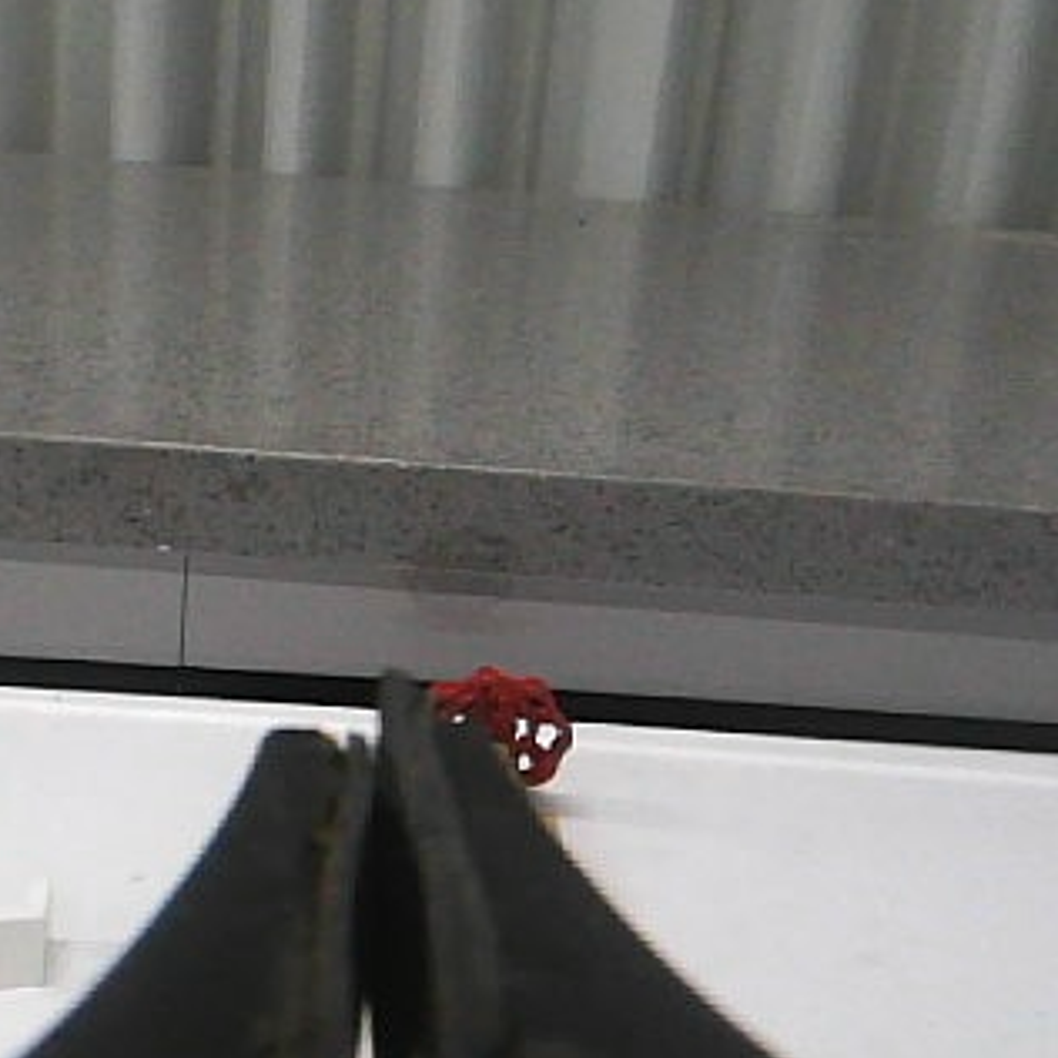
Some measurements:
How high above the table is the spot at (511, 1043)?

~227 millimeters

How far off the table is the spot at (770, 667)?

~23 millimeters

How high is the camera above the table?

~277 millimeters

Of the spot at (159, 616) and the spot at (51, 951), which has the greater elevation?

the spot at (159, 616)

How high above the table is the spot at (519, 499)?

~85 millimeters

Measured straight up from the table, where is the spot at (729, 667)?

~22 millimeters

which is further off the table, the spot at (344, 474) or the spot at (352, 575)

the spot at (344, 474)

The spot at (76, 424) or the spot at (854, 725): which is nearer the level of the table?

the spot at (854, 725)

